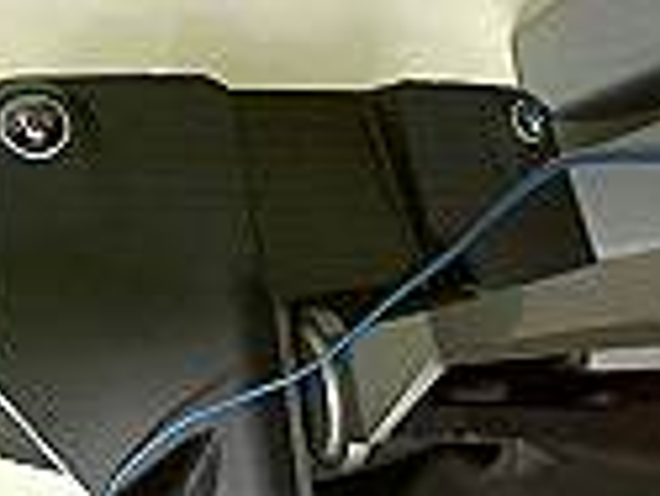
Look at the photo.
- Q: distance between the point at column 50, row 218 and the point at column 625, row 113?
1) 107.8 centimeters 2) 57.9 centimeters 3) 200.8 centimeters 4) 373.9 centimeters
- 1
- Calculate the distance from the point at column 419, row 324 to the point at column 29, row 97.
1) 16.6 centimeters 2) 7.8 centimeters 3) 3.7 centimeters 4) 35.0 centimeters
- 4
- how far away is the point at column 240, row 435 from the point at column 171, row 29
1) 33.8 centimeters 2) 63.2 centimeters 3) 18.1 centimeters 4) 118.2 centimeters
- 2
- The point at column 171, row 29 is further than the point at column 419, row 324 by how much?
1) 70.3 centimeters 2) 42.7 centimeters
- 2
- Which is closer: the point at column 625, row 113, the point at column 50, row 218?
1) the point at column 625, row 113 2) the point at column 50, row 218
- 2
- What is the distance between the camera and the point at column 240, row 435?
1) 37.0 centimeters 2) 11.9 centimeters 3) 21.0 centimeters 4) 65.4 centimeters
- 1
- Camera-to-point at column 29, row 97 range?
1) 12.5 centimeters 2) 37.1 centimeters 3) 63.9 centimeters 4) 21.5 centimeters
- 2
